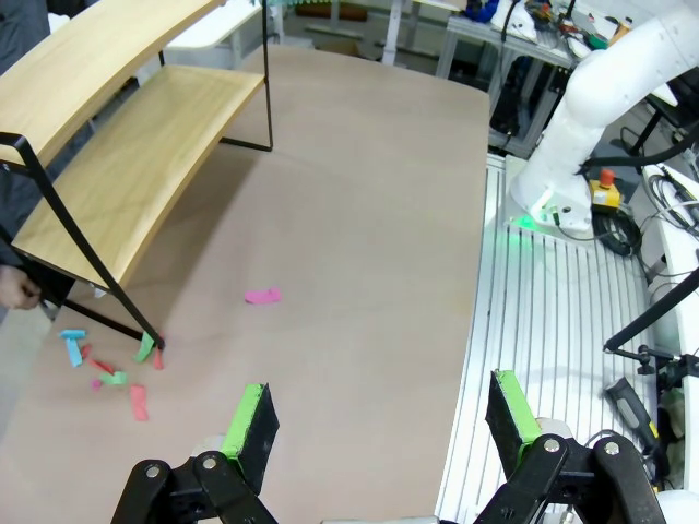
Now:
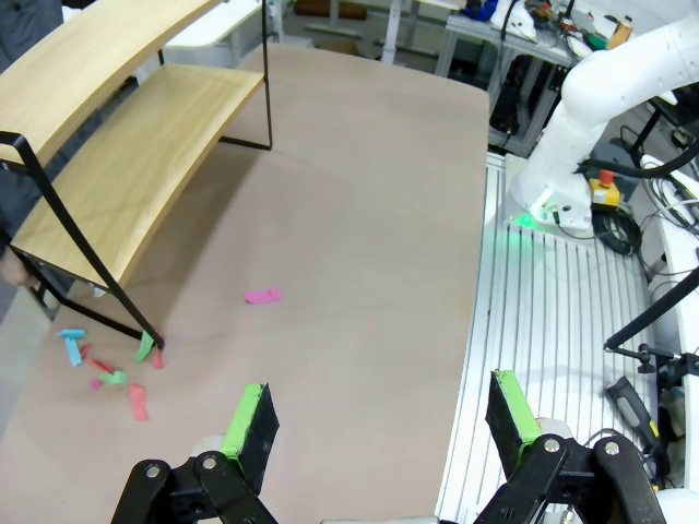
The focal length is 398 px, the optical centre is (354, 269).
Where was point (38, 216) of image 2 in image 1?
[39, 217]
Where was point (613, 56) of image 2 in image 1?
[612, 52]
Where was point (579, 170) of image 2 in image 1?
[580, 172]
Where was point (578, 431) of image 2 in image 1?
[578, 432]
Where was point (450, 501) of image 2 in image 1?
[450, 501]
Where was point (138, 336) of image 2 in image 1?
[138, 337]
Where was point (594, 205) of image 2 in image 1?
[594, 206]
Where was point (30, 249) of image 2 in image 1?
[30, 249]
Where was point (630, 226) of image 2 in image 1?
[630, 227]
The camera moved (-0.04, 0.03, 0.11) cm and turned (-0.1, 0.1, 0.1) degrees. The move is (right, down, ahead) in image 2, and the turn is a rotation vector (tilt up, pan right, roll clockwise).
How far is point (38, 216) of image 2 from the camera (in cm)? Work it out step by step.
Match in image 1: (39, 217)
Lens distortion: too large to triangulate
Depth ≈ 38.5 cm
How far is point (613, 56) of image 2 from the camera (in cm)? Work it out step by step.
Match in image 1: (612, 52)
Lens distortion: too large to triangulate
Depth ≈ 50.9 cm
